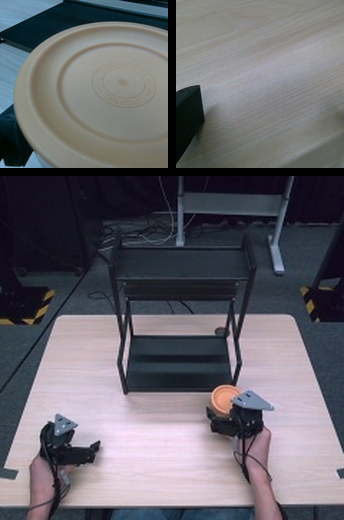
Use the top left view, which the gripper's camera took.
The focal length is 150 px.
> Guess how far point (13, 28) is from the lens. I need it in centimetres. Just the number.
28.5
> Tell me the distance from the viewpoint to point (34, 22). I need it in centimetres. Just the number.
30.3
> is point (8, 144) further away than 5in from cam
no
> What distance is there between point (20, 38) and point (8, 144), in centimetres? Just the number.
22.6
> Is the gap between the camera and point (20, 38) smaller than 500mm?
yes
